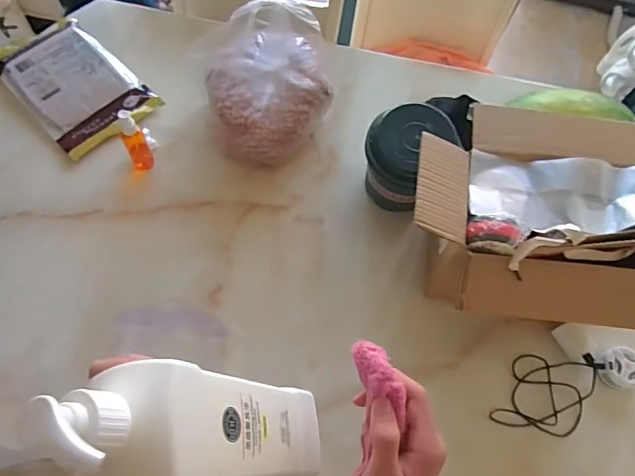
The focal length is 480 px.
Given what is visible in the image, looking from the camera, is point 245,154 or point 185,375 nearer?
point 185,375

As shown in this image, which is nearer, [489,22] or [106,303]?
[106,303]

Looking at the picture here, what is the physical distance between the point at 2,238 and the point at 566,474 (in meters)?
0.949

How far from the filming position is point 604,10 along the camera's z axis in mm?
2277

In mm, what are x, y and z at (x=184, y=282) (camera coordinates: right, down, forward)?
(-216, 72, 756)

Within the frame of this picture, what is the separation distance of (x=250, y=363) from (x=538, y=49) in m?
2.028

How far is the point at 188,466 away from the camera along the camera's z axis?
0.861 ft

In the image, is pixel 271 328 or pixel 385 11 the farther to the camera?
pixel 385 11

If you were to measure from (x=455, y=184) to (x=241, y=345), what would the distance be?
1.263 feet

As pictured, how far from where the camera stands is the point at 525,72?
219.6 cm

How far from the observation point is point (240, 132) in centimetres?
79.8

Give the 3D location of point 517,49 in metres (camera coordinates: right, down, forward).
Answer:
(0.864, -0.809, 2.174)

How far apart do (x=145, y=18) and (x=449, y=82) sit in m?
0.612

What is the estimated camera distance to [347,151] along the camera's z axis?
0.880 meters

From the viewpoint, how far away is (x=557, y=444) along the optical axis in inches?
27.20

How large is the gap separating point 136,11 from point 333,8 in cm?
39.6

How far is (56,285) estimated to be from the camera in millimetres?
769

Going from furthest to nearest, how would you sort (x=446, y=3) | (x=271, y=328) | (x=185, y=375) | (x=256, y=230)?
1. (x=446, y=3)
2. (x=256, y=230)
3. (x=271, y=328)
4. (x=185, y=375)

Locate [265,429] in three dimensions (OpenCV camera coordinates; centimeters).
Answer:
(-4.0, 14.5, 34.7)

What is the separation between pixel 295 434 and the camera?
38.6 centimetres

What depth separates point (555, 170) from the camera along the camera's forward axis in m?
0.666

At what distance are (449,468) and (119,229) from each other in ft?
2.097

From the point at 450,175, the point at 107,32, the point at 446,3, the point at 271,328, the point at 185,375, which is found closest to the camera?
the point at 185,375
